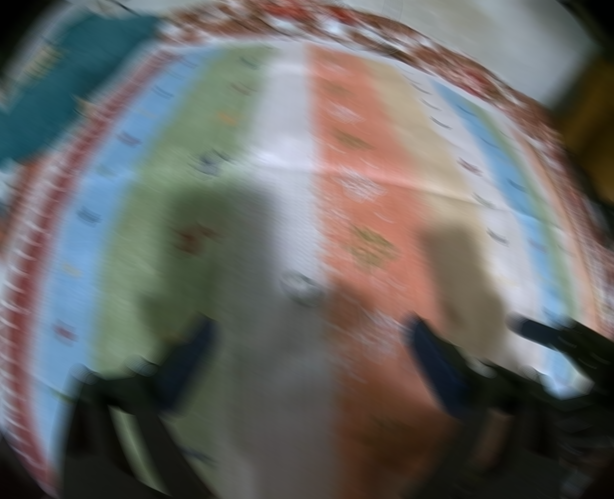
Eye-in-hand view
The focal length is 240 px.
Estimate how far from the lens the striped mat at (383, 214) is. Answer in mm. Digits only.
207
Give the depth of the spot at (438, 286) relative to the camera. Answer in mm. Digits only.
187
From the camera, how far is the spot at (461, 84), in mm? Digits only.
472
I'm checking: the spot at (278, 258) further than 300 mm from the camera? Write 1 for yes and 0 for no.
0
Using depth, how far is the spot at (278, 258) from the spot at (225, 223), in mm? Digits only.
51
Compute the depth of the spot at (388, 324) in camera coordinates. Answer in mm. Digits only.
166
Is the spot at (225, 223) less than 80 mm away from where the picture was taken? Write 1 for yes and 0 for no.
0
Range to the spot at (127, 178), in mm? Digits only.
175
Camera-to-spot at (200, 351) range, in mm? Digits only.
89
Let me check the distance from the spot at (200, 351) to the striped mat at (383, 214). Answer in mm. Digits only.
182
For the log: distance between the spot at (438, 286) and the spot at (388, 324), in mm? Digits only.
64
